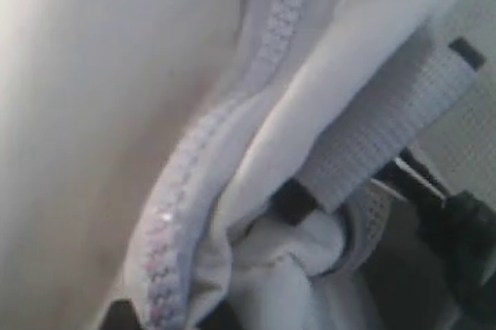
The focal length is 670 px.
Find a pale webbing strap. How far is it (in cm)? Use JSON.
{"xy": [396, 103], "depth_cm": 11.9}
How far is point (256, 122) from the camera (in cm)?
11.4
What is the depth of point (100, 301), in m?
0.149
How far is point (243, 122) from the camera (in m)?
0.113
